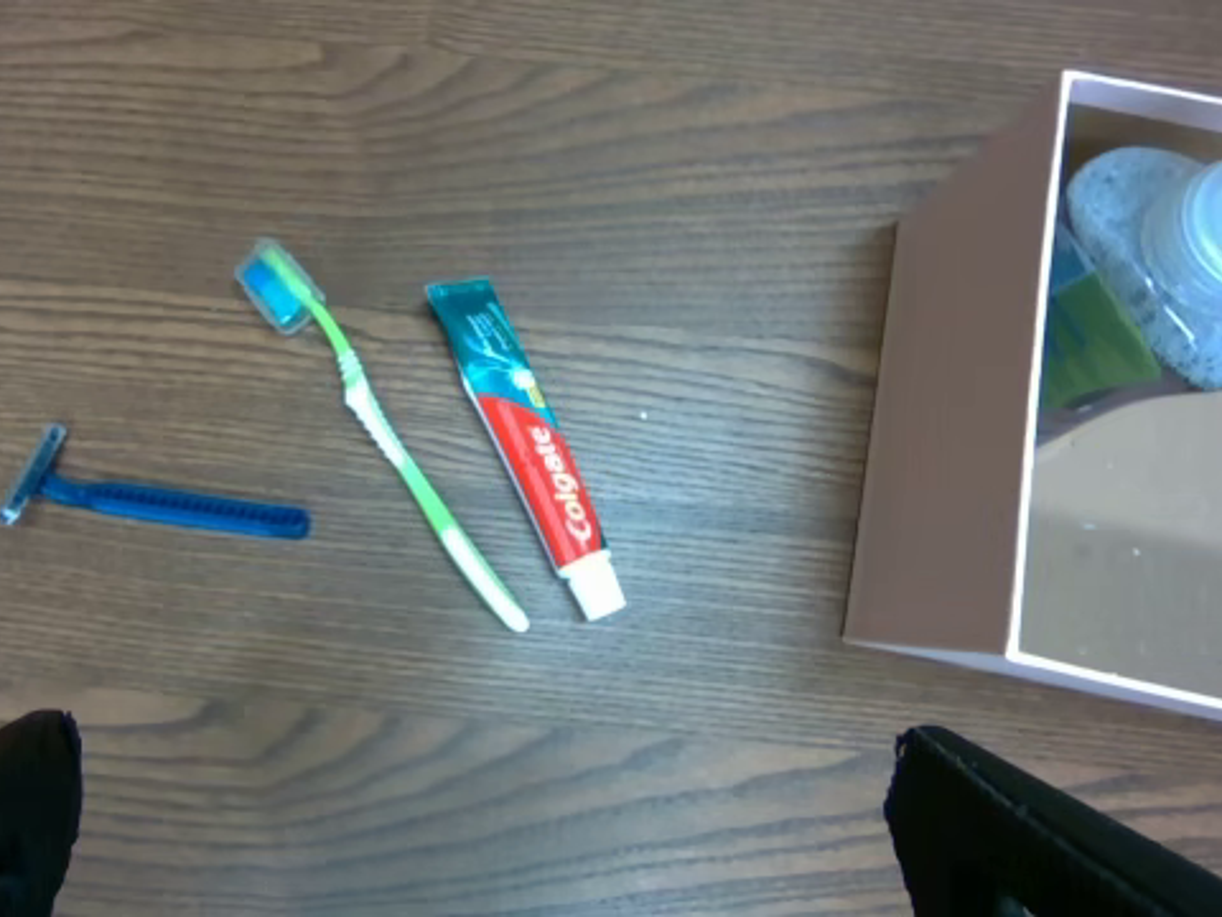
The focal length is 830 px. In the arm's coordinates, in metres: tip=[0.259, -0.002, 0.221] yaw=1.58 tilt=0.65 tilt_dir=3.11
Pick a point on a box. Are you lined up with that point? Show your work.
Box: at (1080, 564)
Going straight down, the gripper lands at: (467, 659)
Gap right in the picture ≈ 0.245 m
Gap up in the picture ≈ 0.039 m
Picture right, in the arm's axes = (cos(yaw), sin(yaw)) = (cos(1.58), sin(1.58)) = (-0.009, 1.000)
Picture up, in the arm's axes = (-sin(yaw), cos(yaw)) = (-1.000, -0.009)
Move = gap right * picture right + gap up * picture up = 0.245 * (-0.009, 1.000) + 0.039 * (-1.000, -0.009) = (-0.041, 0.245) m
New position = tip + move = (0.259, -0.002) + (-0.041, 0.245) = (0.218, 0.243) m
Distance to move = sqrt((-0.041)^2 + 0.245^2) = 0.248 m
Lined up (within 0.02 m)? 0.248 >= 0.02, so no
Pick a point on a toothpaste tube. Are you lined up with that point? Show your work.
Toothpaste tube: at (502, 390)
Going straight down, the gripper lands at: (467, 659)
Gap right in the picture ≈ 0.012 m
Gap up in the picture ≈ 0.102 m
Picture right, in the arm's axes = (cos(yaw), sin(yaw)) = (cos(1.58), sin(1.58)) = (-0.009, 1.000)
Picture up, in the arm's axes = (-sin(yaw), cos(yaw)) = (-1.000, -0.009)
Move = gap right * picture right + gap up * picture up = 0.012 * (-0.009, 1.000) + 0.102 * (-1.000, -0.009) = (-0.102, 0.011) m
New position = tip + move = (0.259, -0.002) + (-0.102, 0.011) = (0.157, 0.009) m
Distance to move = sqrt((-0.102)^2 + 0.011^2) = 0.103 m
Lined up (within 0.02 m)? 0.103 >= 0.02, so no
